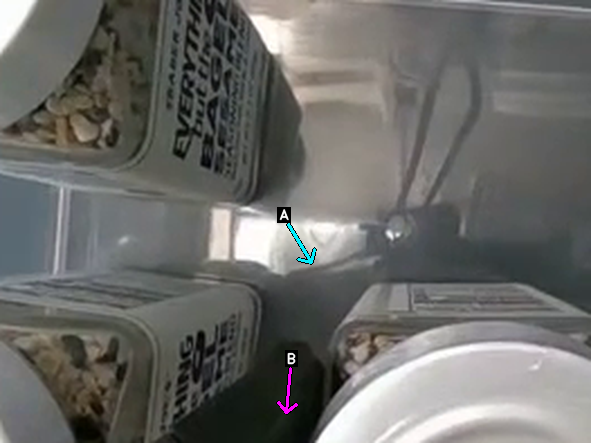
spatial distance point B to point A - 0.103 m
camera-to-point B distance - 0.080 m
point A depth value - 0.182 m
